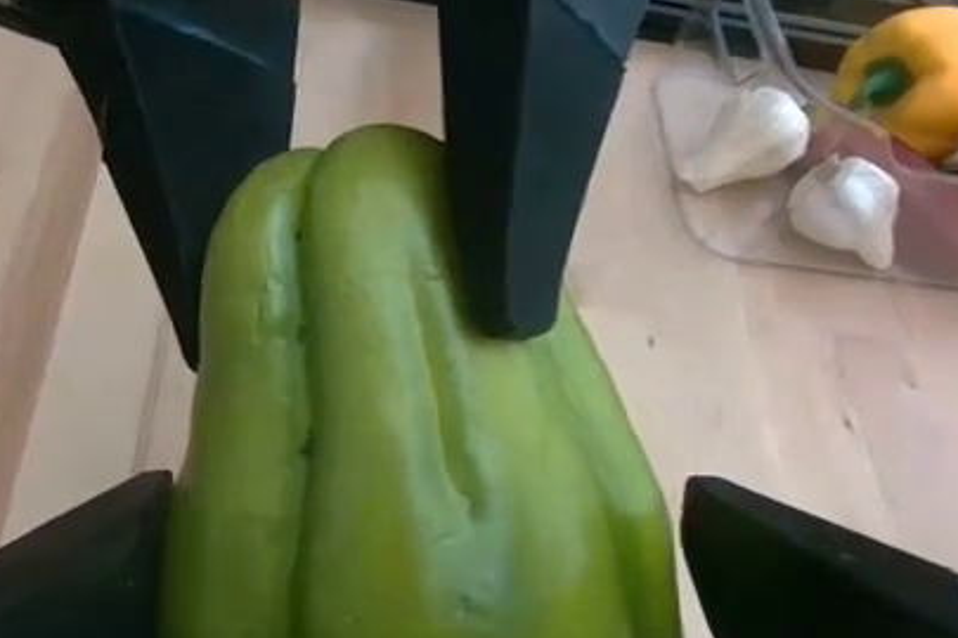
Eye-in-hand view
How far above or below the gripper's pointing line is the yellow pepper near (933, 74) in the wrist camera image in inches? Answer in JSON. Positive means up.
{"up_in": 2.4}
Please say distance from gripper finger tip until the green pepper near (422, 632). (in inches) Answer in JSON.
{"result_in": 1.2}
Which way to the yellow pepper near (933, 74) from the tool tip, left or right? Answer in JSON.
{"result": "right"}
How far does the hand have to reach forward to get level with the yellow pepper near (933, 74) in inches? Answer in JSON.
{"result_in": 13.3}
